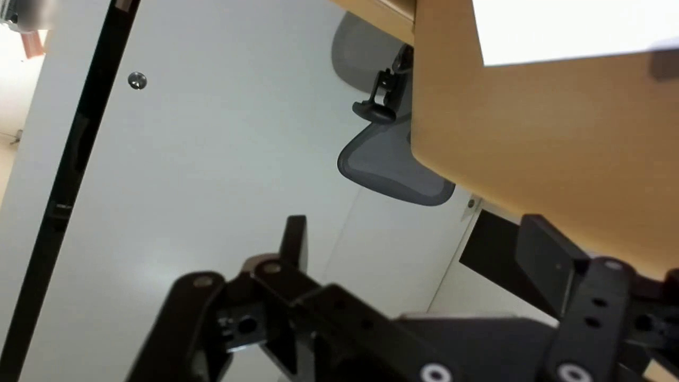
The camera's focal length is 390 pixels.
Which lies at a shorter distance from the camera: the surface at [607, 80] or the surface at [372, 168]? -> surface at [607, 80]
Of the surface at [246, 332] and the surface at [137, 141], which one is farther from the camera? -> surface at [137, 141]
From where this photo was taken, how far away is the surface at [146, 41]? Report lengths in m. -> 1.44
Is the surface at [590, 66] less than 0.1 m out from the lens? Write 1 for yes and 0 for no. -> 0
